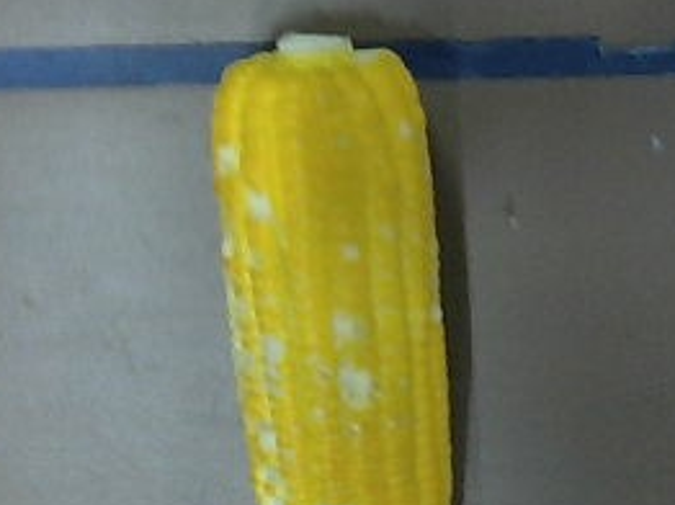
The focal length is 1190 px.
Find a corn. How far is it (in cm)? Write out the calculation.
Position in the image: (320, 122)
Edges: (242, 411), (447, 392)
Size in the image = sqrt((447 - 242)**2 + (411 - 392)**2) = 206 px
Real size ~ 4.5 cm
Depth = focal length * real size / size in the image = 1190 * 4.5 / 206 = 26.0 cm
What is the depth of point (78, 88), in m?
0.268
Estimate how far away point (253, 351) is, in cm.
25.8
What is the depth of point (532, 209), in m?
0.274
